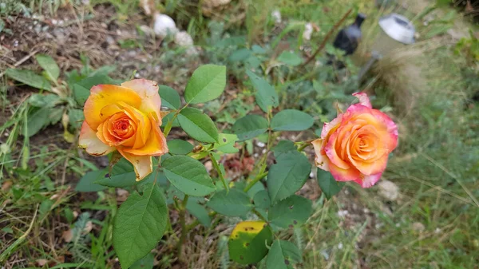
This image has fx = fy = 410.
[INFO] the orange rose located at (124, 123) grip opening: 8.0 centimetres.
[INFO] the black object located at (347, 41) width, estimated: 6.8 centimetres.
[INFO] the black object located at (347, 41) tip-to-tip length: 17.2 centimetres.
